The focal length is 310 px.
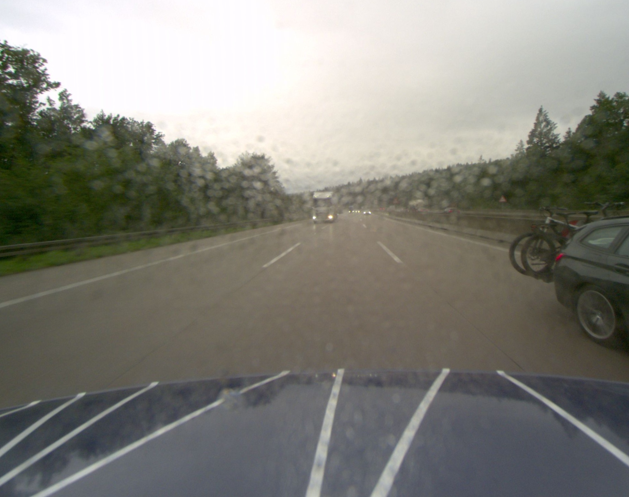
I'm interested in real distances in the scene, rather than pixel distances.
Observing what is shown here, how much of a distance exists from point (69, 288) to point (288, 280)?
515cm

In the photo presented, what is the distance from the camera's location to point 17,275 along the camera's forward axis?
9.72 metres

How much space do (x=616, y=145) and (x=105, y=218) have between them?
82.6m

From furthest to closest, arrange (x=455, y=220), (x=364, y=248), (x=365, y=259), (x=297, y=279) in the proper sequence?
(x=455, y=220) > (x=364, y=248) > (x=365, y=259) > (x=297, y=279)

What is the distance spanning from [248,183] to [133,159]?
935 inches

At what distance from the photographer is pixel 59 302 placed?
6.75 meters

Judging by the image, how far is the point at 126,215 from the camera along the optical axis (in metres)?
21.3

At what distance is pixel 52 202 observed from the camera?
15.1m

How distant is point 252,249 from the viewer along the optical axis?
14.5 metres

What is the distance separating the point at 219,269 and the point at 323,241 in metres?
7.84

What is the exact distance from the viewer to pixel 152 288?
7.57m

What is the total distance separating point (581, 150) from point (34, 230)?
101 m

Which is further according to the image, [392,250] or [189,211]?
[189,211]

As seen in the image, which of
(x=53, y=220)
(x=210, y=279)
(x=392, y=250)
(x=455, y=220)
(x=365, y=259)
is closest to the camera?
(x=210, y=279)

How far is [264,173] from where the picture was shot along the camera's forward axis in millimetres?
42505

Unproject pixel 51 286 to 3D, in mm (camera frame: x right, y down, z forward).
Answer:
(-6362, 862, 8323)

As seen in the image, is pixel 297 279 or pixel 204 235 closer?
pixel 297 279

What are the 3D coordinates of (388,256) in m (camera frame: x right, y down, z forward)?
(2.56, 0.24, 10.60)

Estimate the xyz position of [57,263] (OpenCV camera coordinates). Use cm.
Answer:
(-848, 41, 1125)

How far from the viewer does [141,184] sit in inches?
973

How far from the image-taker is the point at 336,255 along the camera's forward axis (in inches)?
445

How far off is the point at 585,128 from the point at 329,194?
247 feet
